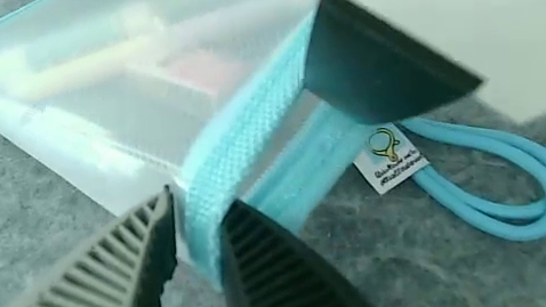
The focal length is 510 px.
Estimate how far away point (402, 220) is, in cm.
19.7
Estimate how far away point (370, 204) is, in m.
0.20
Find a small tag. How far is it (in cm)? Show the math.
Pixel: (391, 161)
Edges: (364, 178), (409, 139)
Apparent size = √((409 − 364)² + (178 − 139)²) = 60 px
Physical size ≈ 2.6 cm
Distance from the camera = focal length × physical size ÷ apparent size = 510 × 2.6 ÷ 60 = 22.1 cm
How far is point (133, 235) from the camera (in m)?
0.10
